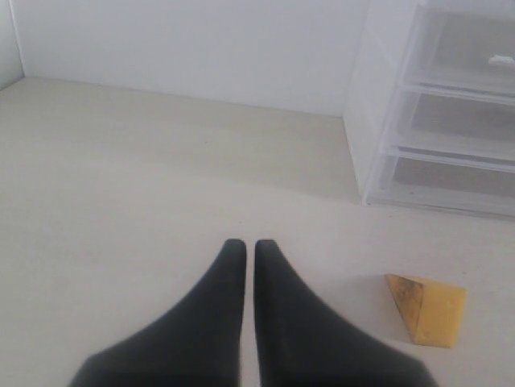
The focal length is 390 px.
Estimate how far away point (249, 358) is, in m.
0.30
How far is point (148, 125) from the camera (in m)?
0.59
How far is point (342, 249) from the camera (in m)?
0.41
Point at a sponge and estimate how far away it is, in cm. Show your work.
Pixel: (426, 308)
Endpoints: (397, 308), (462, 316)
Apparent size = sqrt((462 - 397)**2 + (316 - 308)**2) = 65 px
Actual size ~ 5.2 cm
Distance from the camera = focal length * actual size / apparent size = 390 * 5.2 / 65 = 31.2 cm
